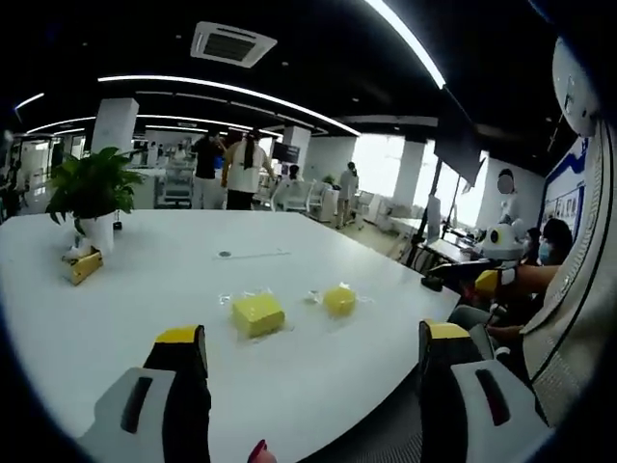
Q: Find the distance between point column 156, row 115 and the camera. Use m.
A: 4.249 metres
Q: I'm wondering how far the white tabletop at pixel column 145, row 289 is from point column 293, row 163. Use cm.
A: 393.9 centimetres
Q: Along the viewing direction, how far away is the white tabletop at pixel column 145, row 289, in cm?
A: 35.0 centimetres
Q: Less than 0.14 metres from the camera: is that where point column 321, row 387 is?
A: no
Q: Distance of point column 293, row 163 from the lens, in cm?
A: 398.6 centimetres
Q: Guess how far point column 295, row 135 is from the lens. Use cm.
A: 569.9 centimetres
